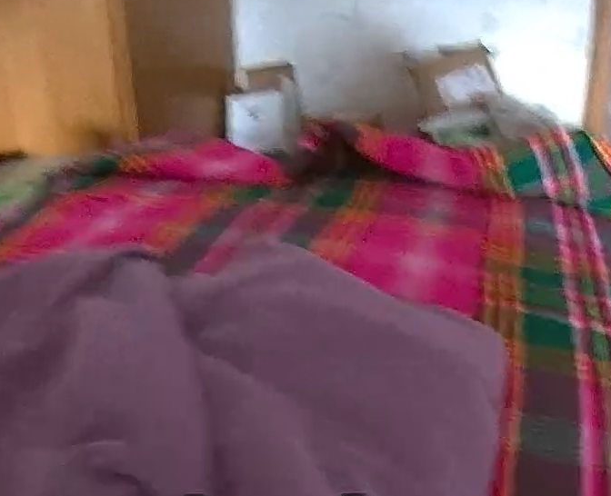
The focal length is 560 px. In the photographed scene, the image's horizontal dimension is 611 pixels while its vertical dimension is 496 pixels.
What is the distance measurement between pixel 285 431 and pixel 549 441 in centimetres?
14.8

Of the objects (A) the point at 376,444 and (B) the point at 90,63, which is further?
(B) the point at 90,63

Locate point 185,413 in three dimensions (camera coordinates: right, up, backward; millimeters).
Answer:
(-45, -62, -201)

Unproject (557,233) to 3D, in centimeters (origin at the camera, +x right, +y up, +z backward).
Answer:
(22.9, 2.1, -47.8)

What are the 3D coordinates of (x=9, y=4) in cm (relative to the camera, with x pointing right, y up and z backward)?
(-61.9, 56.6, -102.3)

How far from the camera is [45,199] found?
562mm

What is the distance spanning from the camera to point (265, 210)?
50.6cm

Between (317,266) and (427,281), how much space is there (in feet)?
0.443

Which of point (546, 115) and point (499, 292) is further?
point (546, 115)

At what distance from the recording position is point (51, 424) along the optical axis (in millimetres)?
204

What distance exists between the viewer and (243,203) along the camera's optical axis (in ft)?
1.725

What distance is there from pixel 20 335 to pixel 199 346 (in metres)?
0.088

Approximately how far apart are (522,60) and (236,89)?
77.8cm

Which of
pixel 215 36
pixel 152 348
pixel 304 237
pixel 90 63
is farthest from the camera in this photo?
pixel 215 36

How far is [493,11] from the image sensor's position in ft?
4.252

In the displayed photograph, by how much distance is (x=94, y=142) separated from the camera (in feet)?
3.724

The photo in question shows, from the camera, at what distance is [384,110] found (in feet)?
4.948

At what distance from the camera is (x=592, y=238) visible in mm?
475

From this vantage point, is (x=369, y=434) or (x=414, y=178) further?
(x=414, y=178)

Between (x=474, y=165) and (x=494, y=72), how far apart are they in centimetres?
83.1

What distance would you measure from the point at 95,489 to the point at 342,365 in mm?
112

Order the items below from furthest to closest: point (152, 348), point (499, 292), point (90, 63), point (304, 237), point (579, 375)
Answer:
point (90, 63), point (304, 237), point (499, 292), point (579, 375), point (152, 348)

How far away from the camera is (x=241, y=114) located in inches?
58.68
